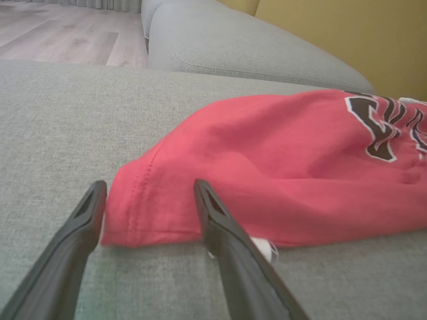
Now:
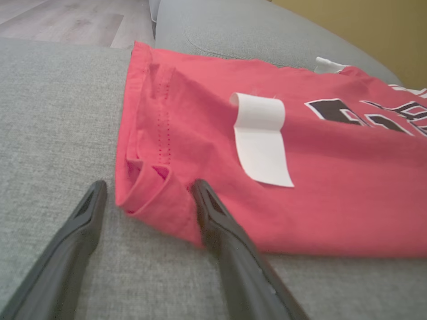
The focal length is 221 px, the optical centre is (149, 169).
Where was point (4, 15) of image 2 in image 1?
[6, 37]
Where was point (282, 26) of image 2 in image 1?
[259, 39]
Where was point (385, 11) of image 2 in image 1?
[354, 20]
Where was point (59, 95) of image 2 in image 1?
[72, 102]
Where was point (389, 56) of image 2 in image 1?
[360, 59]
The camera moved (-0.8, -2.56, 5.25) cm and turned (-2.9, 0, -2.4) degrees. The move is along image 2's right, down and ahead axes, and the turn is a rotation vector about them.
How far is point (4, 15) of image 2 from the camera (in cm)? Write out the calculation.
Match in image 1: (6, 37)
Lens distortion: too large to triangulate
Depth by eye: about 137.8 cm
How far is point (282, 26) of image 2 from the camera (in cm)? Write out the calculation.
Match in image 1: (259, 39)
Lens distortion: too large to triangulate
Depth by eye: about 52.5 cm
